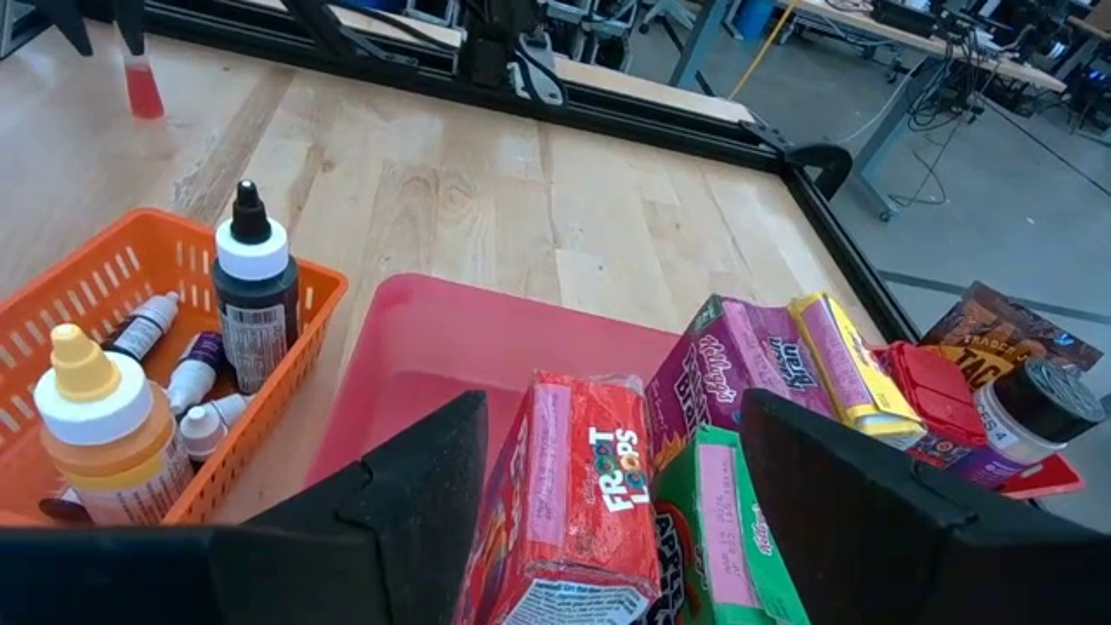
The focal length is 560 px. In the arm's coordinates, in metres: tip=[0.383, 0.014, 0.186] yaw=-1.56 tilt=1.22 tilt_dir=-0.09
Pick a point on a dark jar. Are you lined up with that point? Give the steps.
Dark jar: pixel (1042, 408)
Spot straight below the gripper: (534, 563)
Offset right in the picture ≈ 0.278 m
Offset up in the picture ≈ 0.121 m
Picture right, in the arm's axes = (cos(yaw), sin(yaw)) = (cos(-1.56), sin(-1.56)) = (0.011, -1.000)
Picture up, in the arm's axes = (-sin(yaw), cos(yaw)) = (1.000, 0.011)
Move = offset right × picture right + offset up × picture up = 0.278 × (0.011, -1.000) + 0.121 × (1.000, 0.011) = (0.124, -0.277) m
Goal = tip + move = (0.383, 0.014) + (0.124, -0.277) = (0.507, -0.263) m
Length of the move = √(0.124² + (-0.277)²) = 0.303 m
Lined up (within 0.02 m)? 0.303 ≥ 0.02, so no
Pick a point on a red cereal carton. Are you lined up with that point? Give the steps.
Red cereal carton: pixel (582, 495)
Spot straight below the gripper: (534, 563)
Offset right in the picture ≈ 0.012 m
Offset up in the picture ≈ 0.021 m
Picture right, in the arm's axes = (cos(yaw), sin(yaw)) = (cos(-1.56), sin(-1.56)) = (0.011, -1.000)
Picture up, in the arm's axes = (-sin(yaw), cos(yaw)) = (1.000, 0.011)
Move = offset right × picture right + offset up × picture up = 0.012 × (0.011, -1.000) + 0.021 × (1.000, 0.011) = (0.021, -0.012) m
Goal = tip + move = (0.383, 0.014) + (0.021, -0.012) = (0.404, 0.002) m
Length of the move = √(0.021² + (-0.012)²) = 0.024 m
Lined up (within 0.02 m)? 0.024 ≥ 0.02, so no
